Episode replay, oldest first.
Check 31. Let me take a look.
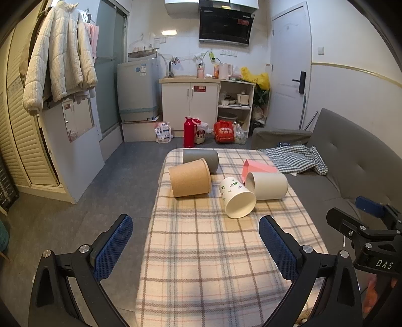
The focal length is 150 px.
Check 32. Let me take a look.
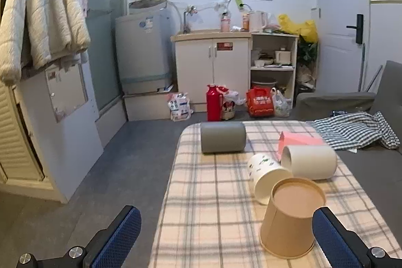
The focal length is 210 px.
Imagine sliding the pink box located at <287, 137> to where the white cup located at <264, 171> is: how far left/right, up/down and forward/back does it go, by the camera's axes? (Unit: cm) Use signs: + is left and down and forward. 6.8, 5.9, -9.9
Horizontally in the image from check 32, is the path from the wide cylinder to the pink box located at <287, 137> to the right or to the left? right
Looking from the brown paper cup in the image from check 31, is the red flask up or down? up
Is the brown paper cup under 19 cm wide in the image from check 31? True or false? True.
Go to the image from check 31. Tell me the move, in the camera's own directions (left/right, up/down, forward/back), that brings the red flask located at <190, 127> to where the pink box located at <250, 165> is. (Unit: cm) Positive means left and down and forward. -20.3, 46.9, -125.8
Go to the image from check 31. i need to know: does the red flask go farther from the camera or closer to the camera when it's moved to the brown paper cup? closer
